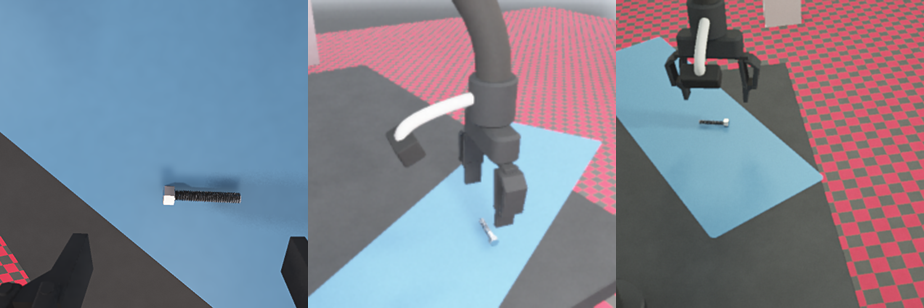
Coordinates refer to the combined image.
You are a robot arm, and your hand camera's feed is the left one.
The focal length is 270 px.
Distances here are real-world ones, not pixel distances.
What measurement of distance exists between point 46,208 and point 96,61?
11.3 cm

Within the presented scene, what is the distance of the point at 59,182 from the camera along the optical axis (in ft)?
0.639

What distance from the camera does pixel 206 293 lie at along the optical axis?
0.798 ft

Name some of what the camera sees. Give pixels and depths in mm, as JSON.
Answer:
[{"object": "bolt", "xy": [198, 196], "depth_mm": 186}]

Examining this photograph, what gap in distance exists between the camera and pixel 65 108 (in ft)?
0.558

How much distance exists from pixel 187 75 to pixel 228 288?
191mm

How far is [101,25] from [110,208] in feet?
0.401

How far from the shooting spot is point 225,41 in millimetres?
149

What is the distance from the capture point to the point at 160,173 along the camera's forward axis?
189 millimetres

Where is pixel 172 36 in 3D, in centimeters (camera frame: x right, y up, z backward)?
(1.0, 6.5, -15.0)

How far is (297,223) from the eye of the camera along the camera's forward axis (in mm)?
205

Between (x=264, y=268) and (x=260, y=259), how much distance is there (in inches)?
0.50

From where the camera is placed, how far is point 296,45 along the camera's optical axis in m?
0.149

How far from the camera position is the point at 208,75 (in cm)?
15.8

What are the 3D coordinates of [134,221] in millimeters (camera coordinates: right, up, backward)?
(-14, -52, -208)
